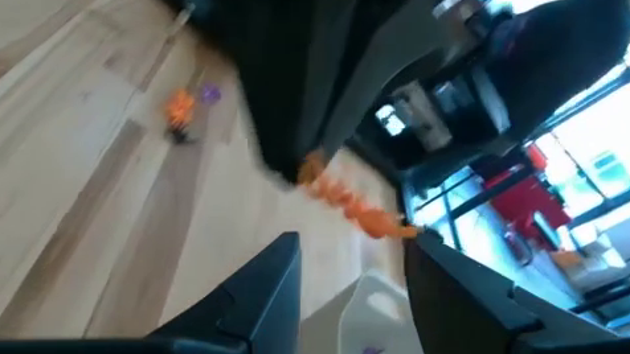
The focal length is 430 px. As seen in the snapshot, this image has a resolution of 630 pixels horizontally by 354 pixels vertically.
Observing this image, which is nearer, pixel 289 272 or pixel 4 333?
pixel 289 272

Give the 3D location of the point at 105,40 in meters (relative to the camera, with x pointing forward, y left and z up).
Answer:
(0.420, 0.206, 0.134)

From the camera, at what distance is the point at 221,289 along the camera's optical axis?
0.239 ft

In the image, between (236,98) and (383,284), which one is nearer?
(383,284)

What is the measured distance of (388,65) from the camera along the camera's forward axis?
131 millimetres

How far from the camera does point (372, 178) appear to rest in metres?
0.688

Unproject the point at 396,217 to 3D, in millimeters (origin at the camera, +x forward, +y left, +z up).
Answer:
(674, -128, -63)

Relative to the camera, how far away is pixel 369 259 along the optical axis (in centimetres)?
54.7

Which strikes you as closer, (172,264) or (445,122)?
(445,122)

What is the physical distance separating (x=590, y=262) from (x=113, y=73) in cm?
481.1

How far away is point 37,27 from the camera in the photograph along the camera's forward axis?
0.368 meters

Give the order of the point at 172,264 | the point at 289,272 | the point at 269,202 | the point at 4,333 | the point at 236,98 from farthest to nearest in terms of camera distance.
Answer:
the point at 236,98, the point at 269,202, the point at 172,264, the point at 4,333, the point at 289,272

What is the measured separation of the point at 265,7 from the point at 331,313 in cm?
29.4

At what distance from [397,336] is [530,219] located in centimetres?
407.5

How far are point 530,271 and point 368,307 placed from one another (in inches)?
161.12

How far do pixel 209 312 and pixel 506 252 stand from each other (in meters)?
4.205

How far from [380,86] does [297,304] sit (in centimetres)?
6.8

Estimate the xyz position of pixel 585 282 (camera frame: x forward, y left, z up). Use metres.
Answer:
(4.165, -2.655, -1.034)

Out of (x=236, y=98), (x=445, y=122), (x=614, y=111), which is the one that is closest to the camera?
(x=445, y=122)

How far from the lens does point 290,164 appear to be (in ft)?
0.321

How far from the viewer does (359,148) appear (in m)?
0.697

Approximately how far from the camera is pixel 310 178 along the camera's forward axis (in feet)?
0.327

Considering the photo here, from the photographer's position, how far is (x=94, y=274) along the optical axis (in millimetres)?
287
